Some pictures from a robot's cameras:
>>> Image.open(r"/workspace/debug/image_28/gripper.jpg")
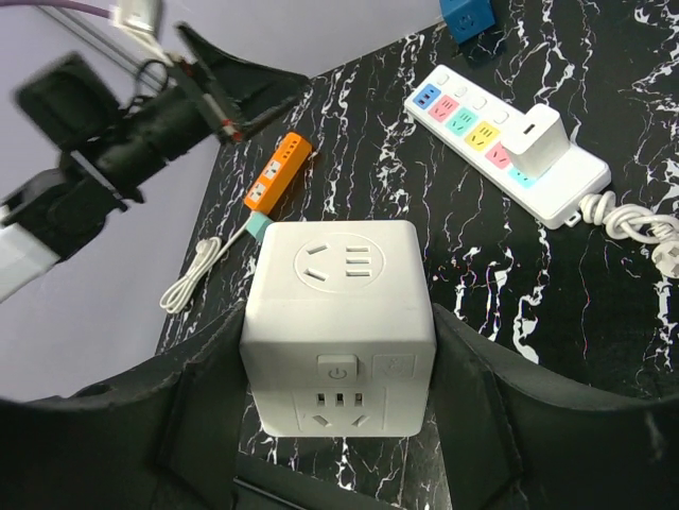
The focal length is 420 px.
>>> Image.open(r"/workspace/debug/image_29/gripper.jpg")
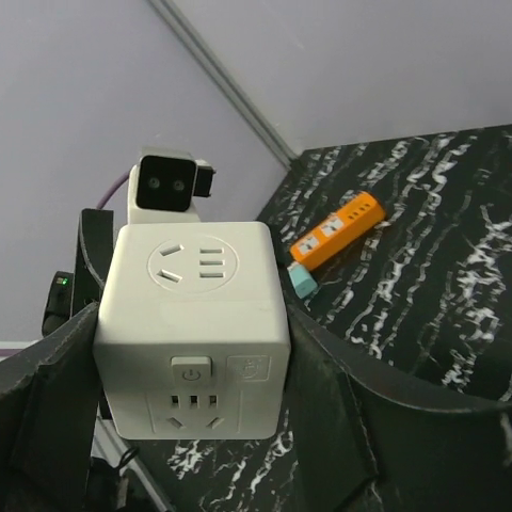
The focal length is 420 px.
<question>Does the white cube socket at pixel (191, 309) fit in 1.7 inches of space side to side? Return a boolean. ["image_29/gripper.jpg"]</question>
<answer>False</answer>
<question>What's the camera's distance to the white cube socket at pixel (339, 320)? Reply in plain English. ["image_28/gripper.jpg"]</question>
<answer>Its depth is about 4.9 inches.</answer>
